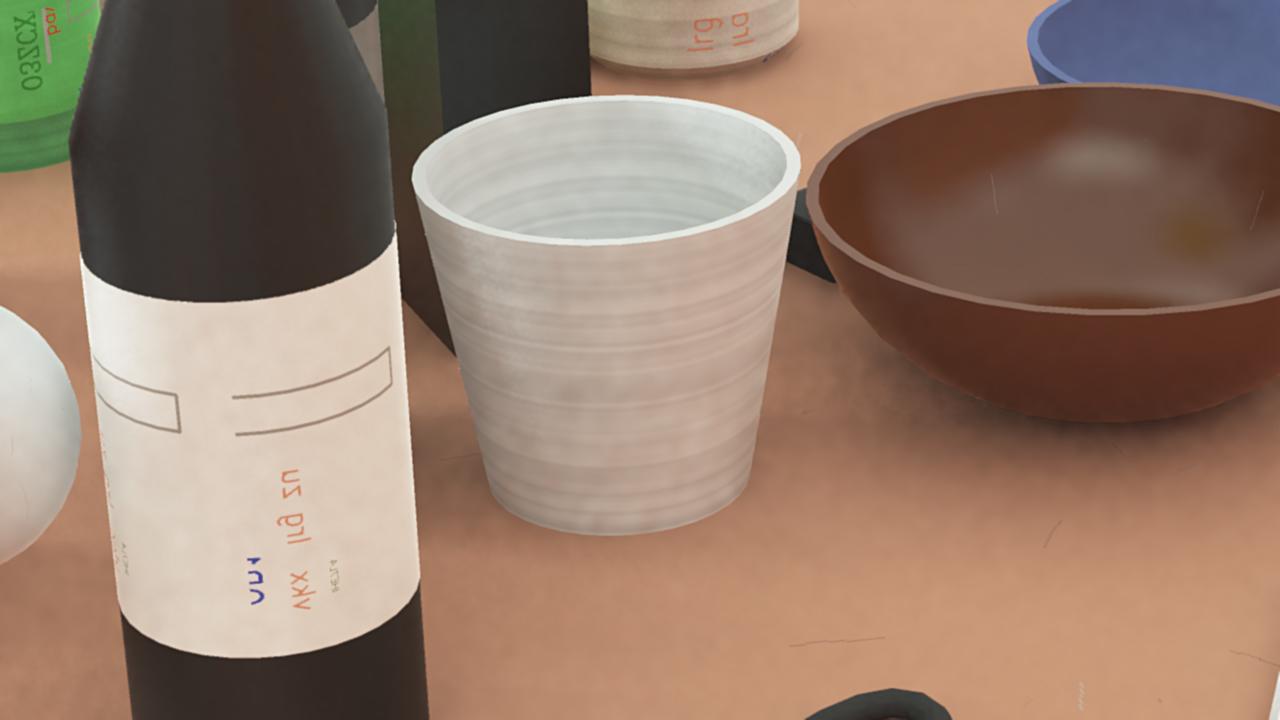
How far is it from the cup at (612, 328) over to the bowl at (1066, 239)?
[a] 20.8 in [b] 12.3 in [c] 4.3 in [d] 7.2 in
d
what depth is the bowl at (1066, 239) at
[a] 65.9 in [b] 36.8 in
b
Check if the cup at (612, 328) is closer to camera than the surface at (1148, 147).
[a] Yes [b] No
a
the surface at (20, 461) further than 44 in from cam
[a] No [b] Yes
a
What is the true 3D distance from the surface at (769, 170) to the surface at (1148, 147)?
[a] 11.0 in [b] 5.7 in
b
What is the depth value of the surface at (225, 566)?
[a] 27.3 in [b] 15.9 in [c] 46.9 in [d] 80.6 in
a
For the surface at (368, 674) and the surface at (511, 500), which is farther from the camera?
[a] the surface at (511, 500) [b] the surface at (368, 674)
a
